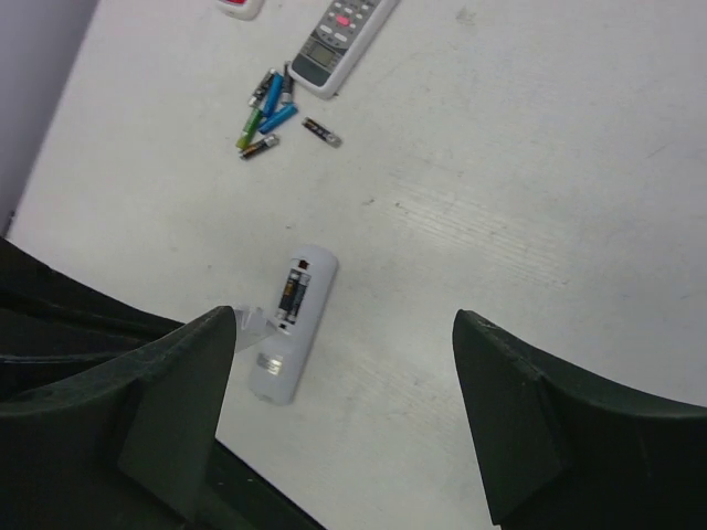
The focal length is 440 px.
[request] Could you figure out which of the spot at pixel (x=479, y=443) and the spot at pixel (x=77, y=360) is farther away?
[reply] the spot at pixel (x=77, y=360)
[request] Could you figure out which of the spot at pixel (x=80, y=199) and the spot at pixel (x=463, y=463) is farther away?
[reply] the spot at pixel (x=80, y=199)
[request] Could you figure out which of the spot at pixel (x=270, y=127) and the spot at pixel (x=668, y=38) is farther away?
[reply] the spot at pixel (x=270, y=127)
